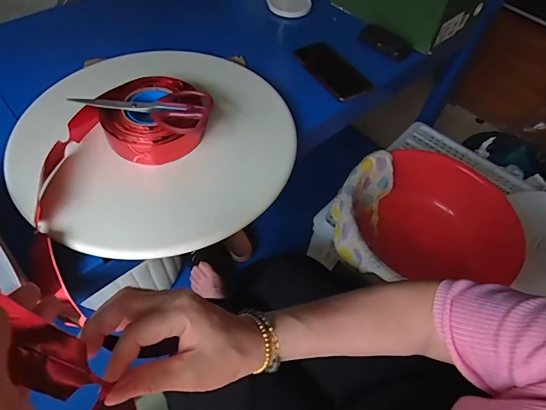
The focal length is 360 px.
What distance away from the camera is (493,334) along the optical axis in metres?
0.283

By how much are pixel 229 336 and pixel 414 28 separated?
2.613ft

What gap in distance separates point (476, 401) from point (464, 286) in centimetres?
9.4

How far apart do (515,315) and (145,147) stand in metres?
0.443

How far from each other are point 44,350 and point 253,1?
90.7cm

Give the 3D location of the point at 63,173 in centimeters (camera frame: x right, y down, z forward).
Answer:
(-28.9, -4.4, 50.2)

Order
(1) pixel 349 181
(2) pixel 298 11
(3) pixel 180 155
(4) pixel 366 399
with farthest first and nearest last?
(2) pixel 298 11
(1) pixel 349 181
(3) pixel 180 155
(4) pixel 366 399

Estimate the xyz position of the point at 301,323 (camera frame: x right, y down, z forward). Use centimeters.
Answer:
(2.4, 9.9, 30.6)

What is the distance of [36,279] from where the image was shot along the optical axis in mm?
420

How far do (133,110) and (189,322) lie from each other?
0.362 m

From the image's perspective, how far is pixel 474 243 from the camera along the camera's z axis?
769mm

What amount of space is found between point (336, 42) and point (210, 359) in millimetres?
696

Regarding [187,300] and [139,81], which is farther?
[139,81]

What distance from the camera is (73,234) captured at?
1.465 ft

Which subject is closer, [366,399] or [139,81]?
[366,399]

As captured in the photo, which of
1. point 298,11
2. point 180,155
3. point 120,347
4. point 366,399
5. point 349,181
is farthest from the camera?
point 298,11

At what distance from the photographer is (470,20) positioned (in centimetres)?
77.6

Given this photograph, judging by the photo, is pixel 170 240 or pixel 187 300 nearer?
pixel 187 300

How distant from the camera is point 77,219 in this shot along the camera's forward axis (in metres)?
0.457

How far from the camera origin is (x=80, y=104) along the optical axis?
51.5cm

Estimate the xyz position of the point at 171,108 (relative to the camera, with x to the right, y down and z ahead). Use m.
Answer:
(-0.142, -0.134, 0.508)

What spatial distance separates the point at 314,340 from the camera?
30.8 cm

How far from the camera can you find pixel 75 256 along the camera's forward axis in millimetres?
440
